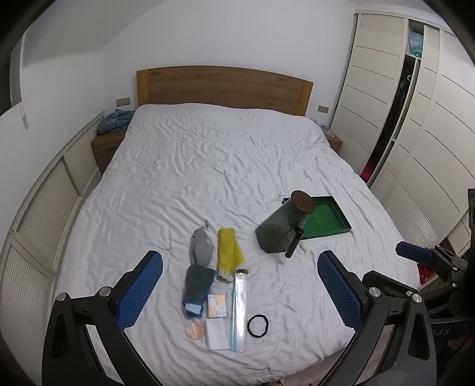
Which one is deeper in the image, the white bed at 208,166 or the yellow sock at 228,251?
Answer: I'd go with the white bed.
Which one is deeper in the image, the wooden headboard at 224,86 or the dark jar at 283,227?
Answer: I'd go with the wooden headboard.
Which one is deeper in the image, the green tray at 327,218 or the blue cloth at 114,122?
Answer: I'd go with the blue cloth.
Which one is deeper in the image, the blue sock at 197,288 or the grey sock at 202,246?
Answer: I'd go with the grey sock.
